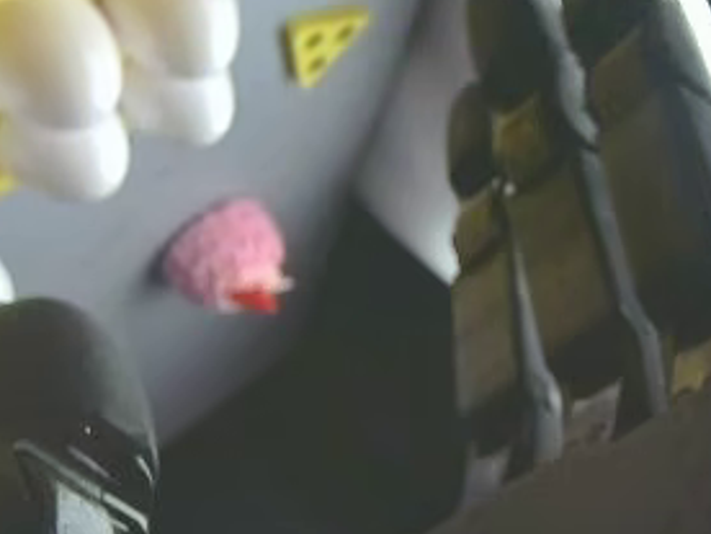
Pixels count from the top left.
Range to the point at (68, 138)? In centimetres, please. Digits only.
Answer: 27.0
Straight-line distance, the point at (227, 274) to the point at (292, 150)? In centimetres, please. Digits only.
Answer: 8.3
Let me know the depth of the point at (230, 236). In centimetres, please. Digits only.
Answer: 49.4
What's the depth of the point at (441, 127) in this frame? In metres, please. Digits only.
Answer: 0.521
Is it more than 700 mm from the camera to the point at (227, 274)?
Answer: Nope.
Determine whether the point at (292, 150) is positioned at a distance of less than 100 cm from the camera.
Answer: Yep.
